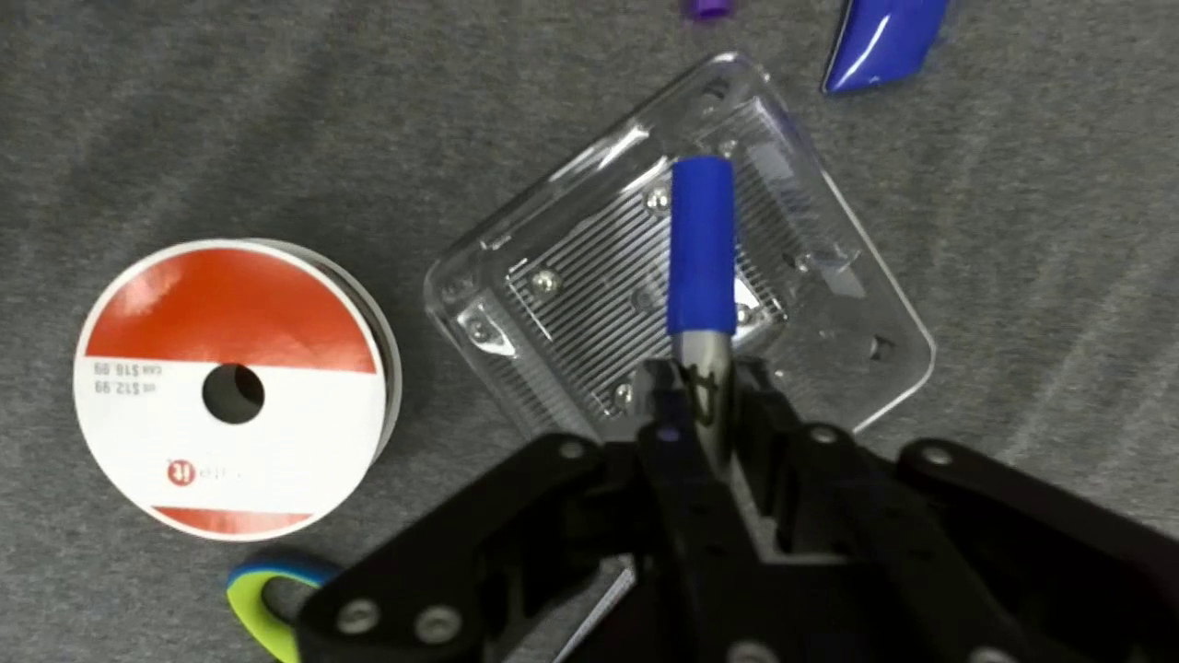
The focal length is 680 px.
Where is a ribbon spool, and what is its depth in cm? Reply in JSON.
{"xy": [290, 397], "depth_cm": 21.8}
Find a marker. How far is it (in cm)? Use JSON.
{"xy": [703, 243], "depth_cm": 17.0}
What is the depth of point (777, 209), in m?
0.199
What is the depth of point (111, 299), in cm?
20.8
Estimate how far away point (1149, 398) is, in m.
0.257
